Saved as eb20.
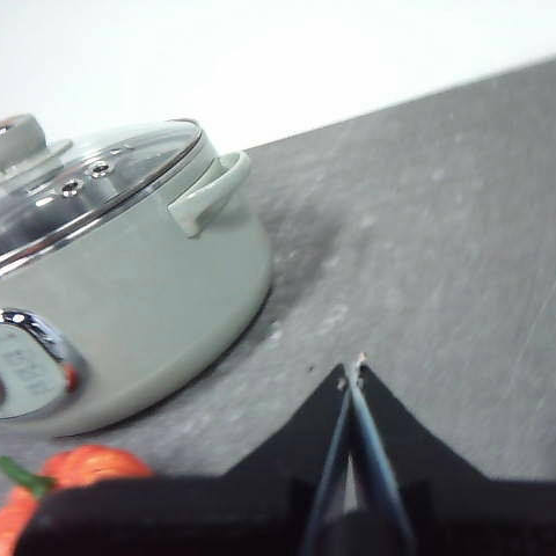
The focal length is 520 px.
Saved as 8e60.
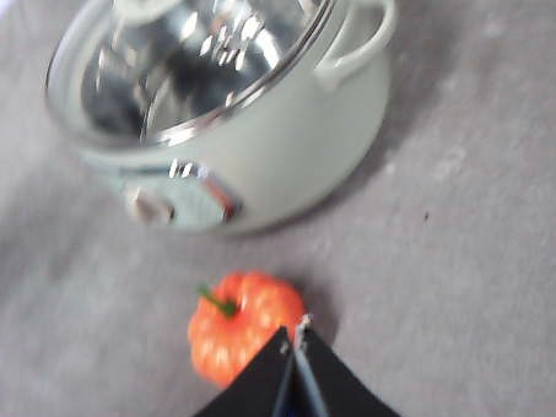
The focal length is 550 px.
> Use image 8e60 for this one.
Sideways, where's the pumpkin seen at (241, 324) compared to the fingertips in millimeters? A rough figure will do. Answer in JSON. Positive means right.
{"right_mm": -34}
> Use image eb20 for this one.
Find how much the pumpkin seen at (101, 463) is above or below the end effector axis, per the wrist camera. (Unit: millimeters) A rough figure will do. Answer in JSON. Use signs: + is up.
{"up_mm": -109}
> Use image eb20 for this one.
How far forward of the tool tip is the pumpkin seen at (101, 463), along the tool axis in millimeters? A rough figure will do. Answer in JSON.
{"estimate_mm": 94}
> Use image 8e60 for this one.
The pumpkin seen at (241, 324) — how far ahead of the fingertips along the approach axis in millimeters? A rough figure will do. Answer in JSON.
{"estimate_mm": 196}
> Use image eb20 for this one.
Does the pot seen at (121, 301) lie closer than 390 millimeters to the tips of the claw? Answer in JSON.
{"estimate": true}
